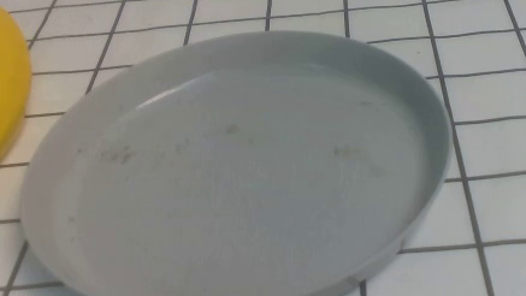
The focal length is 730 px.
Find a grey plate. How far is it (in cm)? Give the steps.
Pixel: (235, 175)
Edge pixels: (21, 216), (451, 145)
Size in pixels = √((451 − 21)² + (216 − 145)²) = 436 px
Actual size ≈ 18.4 cm
Distance from the camera = focal length × actual size / size in pixels = 730 × 18.4 / 436 = 30.8 cm
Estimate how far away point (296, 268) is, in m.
0.290
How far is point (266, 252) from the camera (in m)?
0.299
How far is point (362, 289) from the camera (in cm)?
28.2
